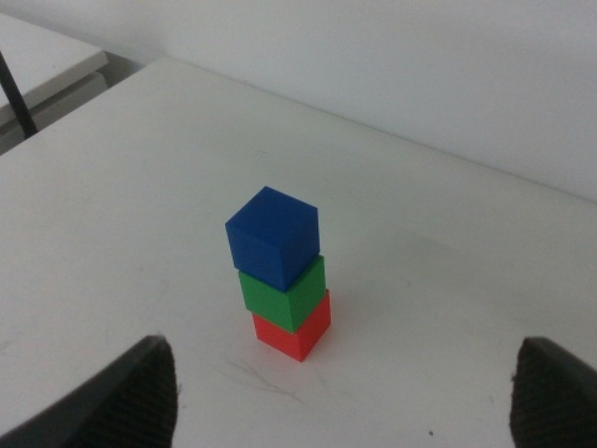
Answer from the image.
Prompt: Of pixel column 192, row 366 and pixel column 421, row 71, which has the smaller depth?
Response: pixel column 192, row 366

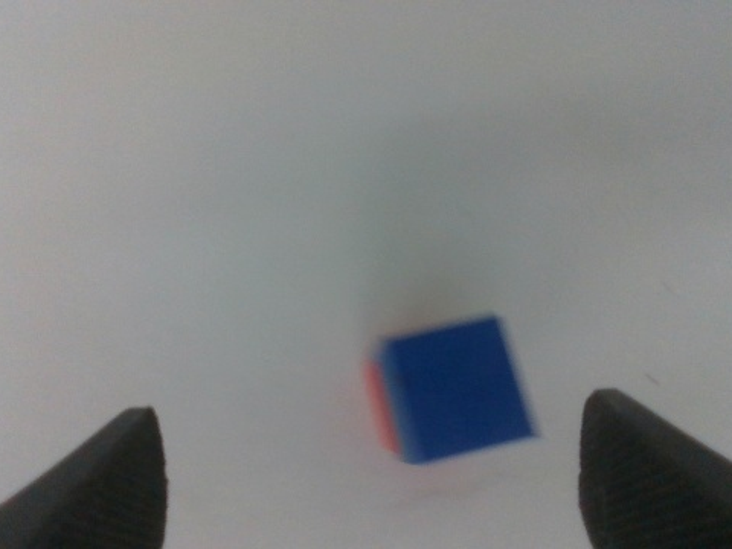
Prompt: Of pixel column 430, row 349 and pixel column 647, row 125, which has the smaller depth?
Response: pixel column 430, row 349

